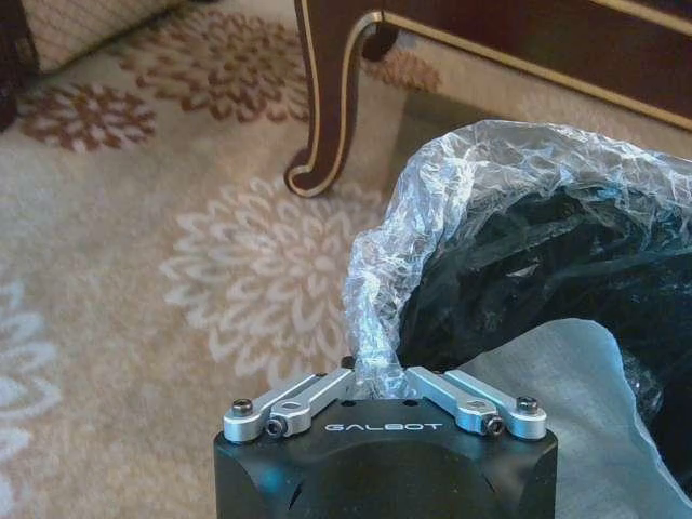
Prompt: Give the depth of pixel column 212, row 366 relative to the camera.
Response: 51.6 centimeters

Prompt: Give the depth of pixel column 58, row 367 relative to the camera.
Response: 47.0 centimeters

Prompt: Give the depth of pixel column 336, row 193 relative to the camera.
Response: 80.2 centimeters

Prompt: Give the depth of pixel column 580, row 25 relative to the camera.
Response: 50.2 centimeters

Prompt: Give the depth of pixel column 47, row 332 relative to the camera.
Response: 49.1 centimeters

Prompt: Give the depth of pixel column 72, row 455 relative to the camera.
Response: 41.7 centimeters

